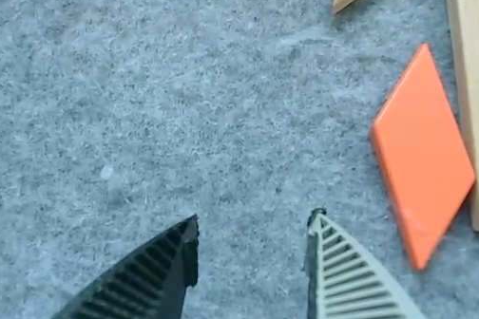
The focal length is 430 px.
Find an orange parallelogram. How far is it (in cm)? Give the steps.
Location: (422, 157)
Opposite edges: (381, 169), (464, 143)
Apparent size = sqrt((464 - 381)^2 + (169 - 143)^2) = 87 px
Actual size: about 2.6 cm
Depth = focal length * actual size / apparent size = 430 * 2.6 / 87 = 12.9 cm
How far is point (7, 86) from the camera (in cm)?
17.8
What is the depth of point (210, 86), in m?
0.161
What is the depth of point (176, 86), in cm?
16.4
